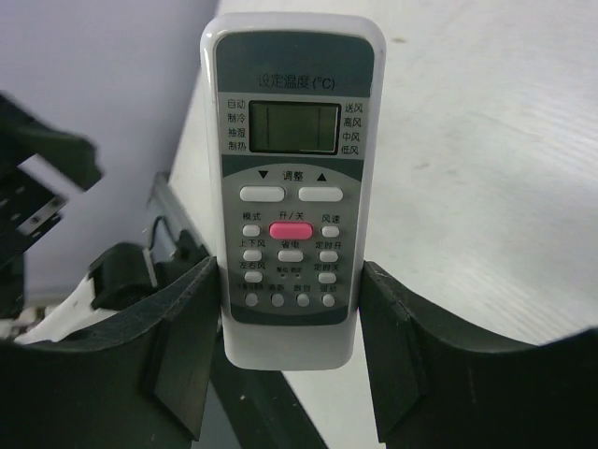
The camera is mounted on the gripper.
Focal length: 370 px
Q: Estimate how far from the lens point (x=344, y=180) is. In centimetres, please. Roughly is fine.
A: 12 centimetres.
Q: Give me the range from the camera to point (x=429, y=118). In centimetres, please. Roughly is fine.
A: 28 centimetres.
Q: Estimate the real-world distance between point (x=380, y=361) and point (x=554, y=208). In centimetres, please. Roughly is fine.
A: 17 centimetres.
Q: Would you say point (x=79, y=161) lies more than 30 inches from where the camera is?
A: Nope.
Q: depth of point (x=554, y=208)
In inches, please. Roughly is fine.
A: 9 inches.
